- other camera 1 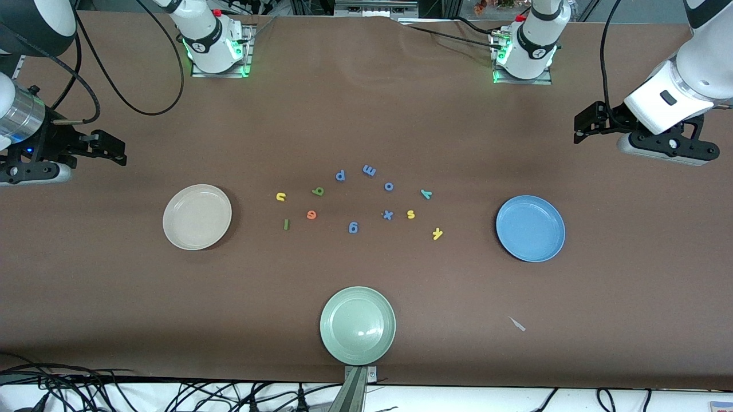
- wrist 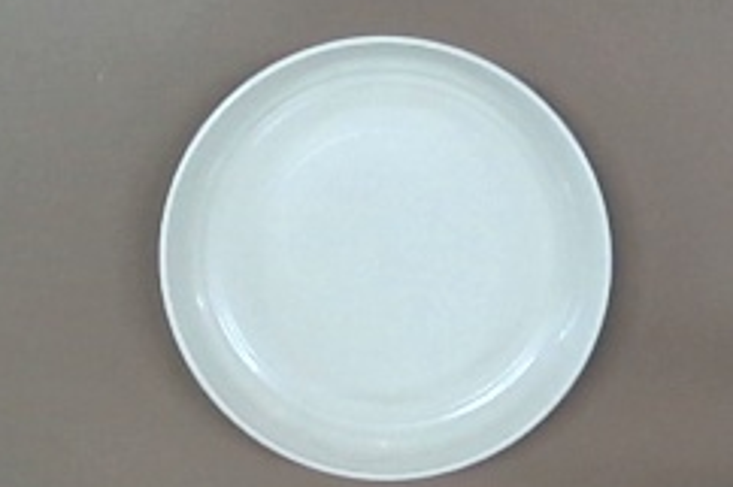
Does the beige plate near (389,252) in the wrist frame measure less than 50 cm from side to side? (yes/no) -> yes
